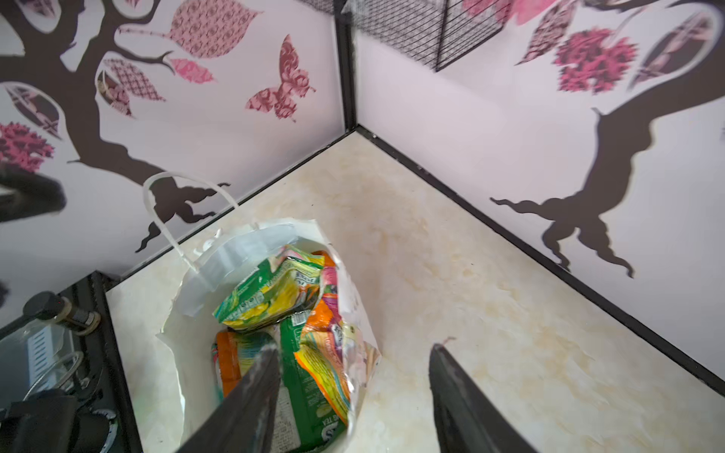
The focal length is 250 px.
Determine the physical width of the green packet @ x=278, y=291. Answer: Close to 6.6 centimetres.
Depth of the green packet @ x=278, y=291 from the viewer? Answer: 30.8 centimetres from the camera.
